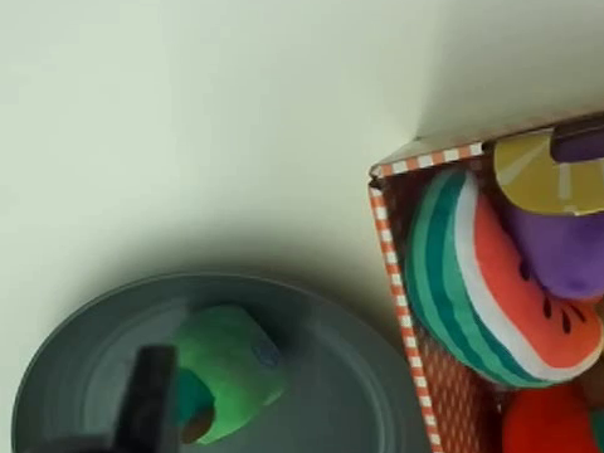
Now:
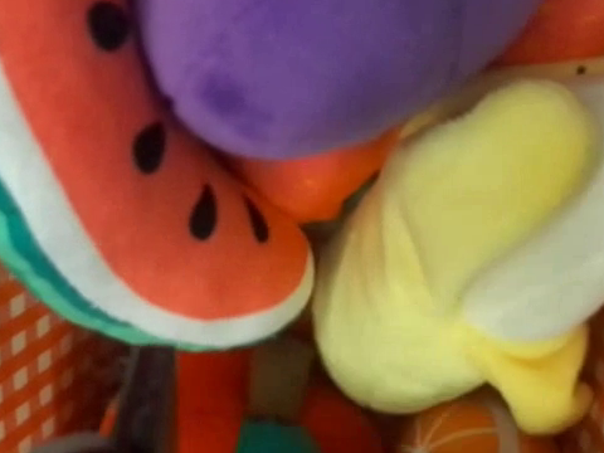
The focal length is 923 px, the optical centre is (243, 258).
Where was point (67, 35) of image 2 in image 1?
[514, 283]
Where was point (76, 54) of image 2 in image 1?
[518, 288]
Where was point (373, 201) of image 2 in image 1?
out of view
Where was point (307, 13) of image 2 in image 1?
out of view
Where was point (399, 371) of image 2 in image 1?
out of view
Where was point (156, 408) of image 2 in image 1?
on the gripper
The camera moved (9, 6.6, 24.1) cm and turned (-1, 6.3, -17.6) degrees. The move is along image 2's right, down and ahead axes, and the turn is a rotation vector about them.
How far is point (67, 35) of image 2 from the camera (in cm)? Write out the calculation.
In image 1: (514, 283)
Lens distortion: small
Corrected for the turn = (514, 283) rotated by (1, -6.3, 17.6) degrees = (391, 330)
Parallax in x = 391 - 67 = 324 px
Pixels from centre = 391 - 243 = 148 px
Depth = (focal length * move right - pixels from centre * move ahead) / parallax = (923 * 9 - 148 * 24.1) / 324 = (8307 - 3566.8) / 324 = 4740.2 / 324 = 14.6 cm
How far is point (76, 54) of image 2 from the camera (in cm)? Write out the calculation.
In image 1: (518, 288)
Lens distortion: small
Corrected for the turn = (518, 288) rotated by (1, -6.3, 17.6) degrees = (393, 336)
Parallax in x = 393 - 76 = 317 px
Pixels from centre = 393 - 243 = 150 px
Depth = (focal length * move right - pixels from centre * move ahead) / parallax = (923 * 9 - 150 * 24.1) / 317 = (8307 - 3615) / 317 = 4692 / 317 = 14.8 cm
